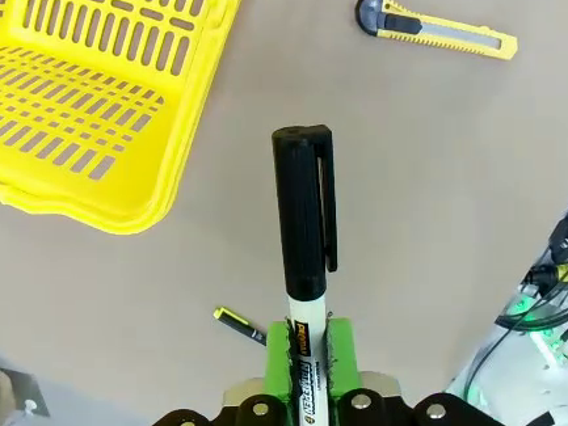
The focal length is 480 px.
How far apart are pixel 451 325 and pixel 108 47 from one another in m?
0.45

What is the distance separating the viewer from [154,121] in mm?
329

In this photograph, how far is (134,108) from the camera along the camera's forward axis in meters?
0.34

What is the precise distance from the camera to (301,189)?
11.9 cm

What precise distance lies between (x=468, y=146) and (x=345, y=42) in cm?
14.8

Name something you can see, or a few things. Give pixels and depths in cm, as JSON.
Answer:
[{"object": "slim white marker", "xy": [303, 214], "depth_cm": 12.1}]

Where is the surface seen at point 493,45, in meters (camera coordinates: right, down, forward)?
(0.181, -0.144, 0.364)

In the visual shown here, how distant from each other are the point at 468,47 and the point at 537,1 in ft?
0.28

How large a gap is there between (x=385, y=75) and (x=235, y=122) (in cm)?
13.5

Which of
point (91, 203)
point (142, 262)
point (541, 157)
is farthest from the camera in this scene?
point (142, 262)

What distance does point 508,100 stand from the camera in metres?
0.39

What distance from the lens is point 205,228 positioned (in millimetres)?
452

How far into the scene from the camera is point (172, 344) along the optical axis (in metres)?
0.52

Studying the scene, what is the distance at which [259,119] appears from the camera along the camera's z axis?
40.6 centimetres

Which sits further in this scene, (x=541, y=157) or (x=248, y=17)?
(x=541, y=157)

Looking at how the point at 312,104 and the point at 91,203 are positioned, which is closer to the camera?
the point at 91,203

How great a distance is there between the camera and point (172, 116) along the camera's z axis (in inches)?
13.70

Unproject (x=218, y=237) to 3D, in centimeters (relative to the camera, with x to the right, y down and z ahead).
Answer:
(-6.3, 2.4, 45.7)
